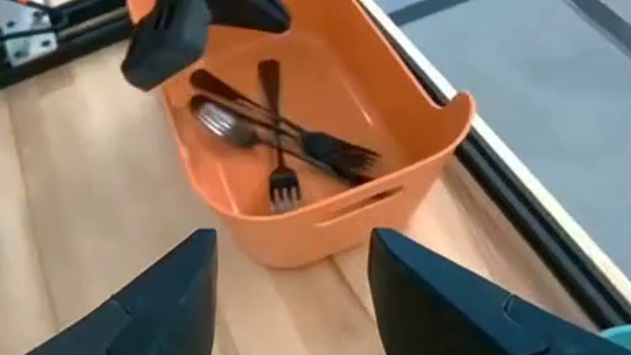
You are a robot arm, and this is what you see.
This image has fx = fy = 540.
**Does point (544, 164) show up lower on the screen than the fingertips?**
no

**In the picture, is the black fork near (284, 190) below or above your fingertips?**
above

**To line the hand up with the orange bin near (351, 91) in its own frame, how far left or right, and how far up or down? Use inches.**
right 3.1 inches, down 2.2 inches

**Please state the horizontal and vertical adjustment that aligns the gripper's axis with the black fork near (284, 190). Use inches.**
right 0.5 inches, down 4.7 inches

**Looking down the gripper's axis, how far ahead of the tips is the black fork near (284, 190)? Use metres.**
0.307 metres

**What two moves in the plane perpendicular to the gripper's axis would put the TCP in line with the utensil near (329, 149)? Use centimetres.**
right 5.3 centimetres, down 9.4 centimetres

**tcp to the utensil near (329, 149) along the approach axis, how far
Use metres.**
0.338 metres

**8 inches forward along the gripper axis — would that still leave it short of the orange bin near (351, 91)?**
yes

